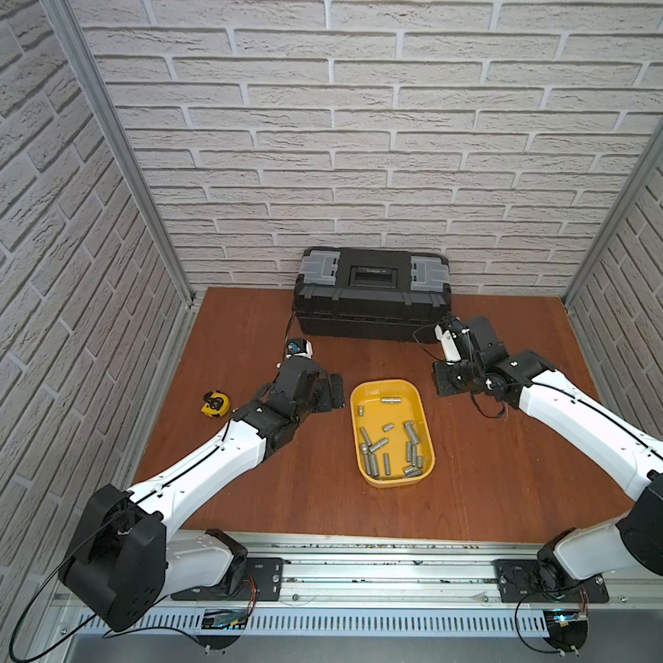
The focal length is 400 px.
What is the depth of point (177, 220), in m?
1.07
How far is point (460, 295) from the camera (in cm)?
125.4
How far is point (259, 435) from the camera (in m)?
0.57
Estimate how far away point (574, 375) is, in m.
1.06
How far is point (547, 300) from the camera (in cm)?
124.2
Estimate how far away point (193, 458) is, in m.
0.51
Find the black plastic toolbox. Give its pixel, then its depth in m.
(347, 293), 1.005 m
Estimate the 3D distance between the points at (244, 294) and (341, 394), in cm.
61.9
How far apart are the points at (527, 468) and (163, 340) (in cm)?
101.3
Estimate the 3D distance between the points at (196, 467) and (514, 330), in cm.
94.9
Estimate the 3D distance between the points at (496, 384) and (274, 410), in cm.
34.8
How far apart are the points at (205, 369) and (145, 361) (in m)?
0.15
